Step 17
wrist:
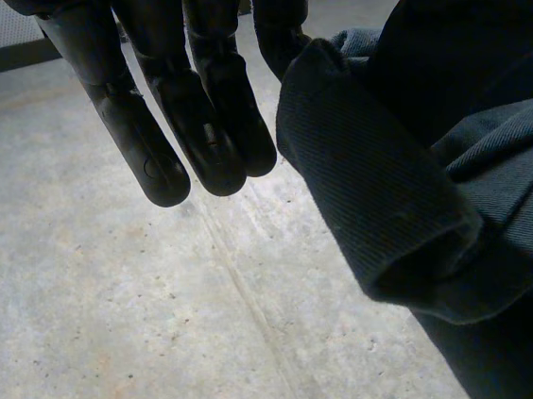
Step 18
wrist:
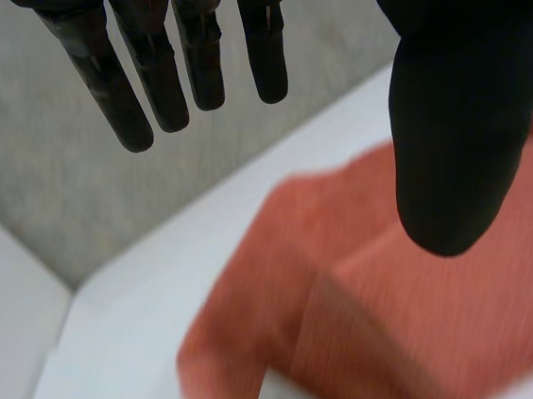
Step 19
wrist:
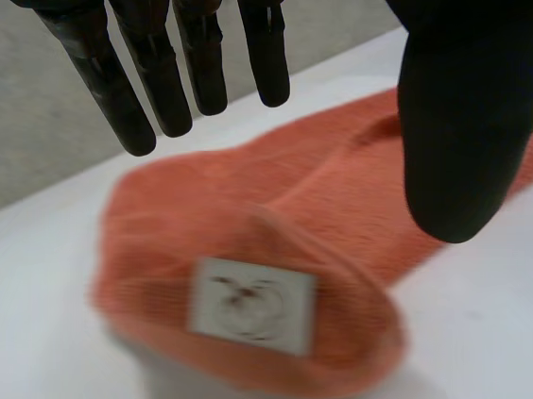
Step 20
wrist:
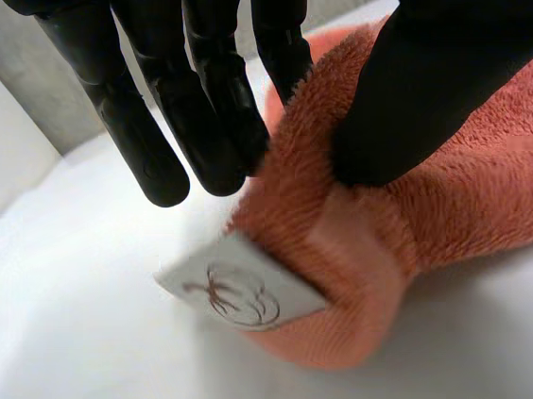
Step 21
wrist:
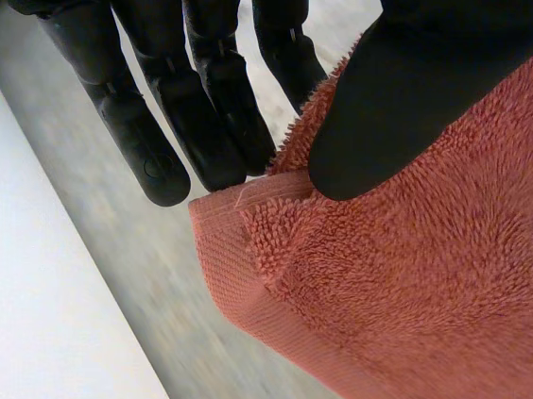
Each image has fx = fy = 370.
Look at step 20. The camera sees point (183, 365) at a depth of fifteen centimetres.
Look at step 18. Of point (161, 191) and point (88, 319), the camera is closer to point (88, 319).
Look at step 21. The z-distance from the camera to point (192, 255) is sixty-one centimetres.
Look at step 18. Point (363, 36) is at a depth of sixty-four centimetres.
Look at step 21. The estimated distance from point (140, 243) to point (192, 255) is eleven centimetres.
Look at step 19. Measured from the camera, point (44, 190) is fifty-nine centimetres away.
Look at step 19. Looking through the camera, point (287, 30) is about seventy-three centimetres away.
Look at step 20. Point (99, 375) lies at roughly sixteen centimetres from the camera.
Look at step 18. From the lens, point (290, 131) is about sixty-five centimetres away.
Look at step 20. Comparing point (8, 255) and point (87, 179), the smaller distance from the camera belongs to point (8, 255).
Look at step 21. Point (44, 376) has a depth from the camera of forty-one centimetres.
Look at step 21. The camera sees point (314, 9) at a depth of seventy-two centimetres.
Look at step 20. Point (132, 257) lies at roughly twenty-three centimetres from the camera.
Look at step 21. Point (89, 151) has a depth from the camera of seventy-seven centimetres.
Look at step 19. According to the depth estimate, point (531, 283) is twenty-three centimetres from the camera.
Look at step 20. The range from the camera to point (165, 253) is twenty-two centimetres.
